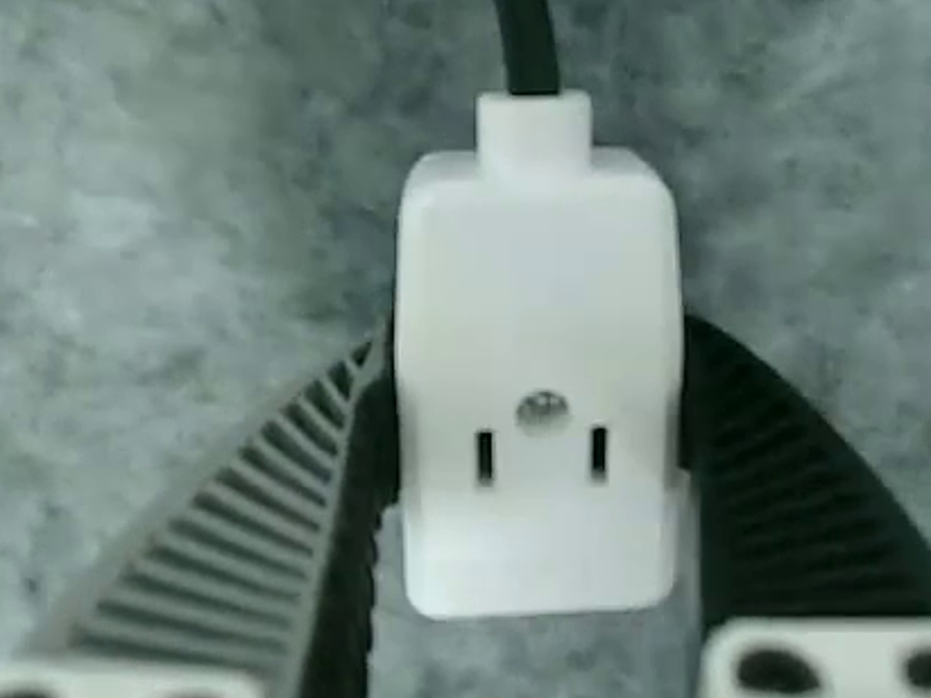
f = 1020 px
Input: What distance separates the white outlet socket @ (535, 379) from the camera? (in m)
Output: About 0.103 meters from the camera.
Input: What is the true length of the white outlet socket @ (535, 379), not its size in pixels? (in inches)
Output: It comes to about 2.1 inches.
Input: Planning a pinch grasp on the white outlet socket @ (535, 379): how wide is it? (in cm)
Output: 2.9 centimeters, roughly.
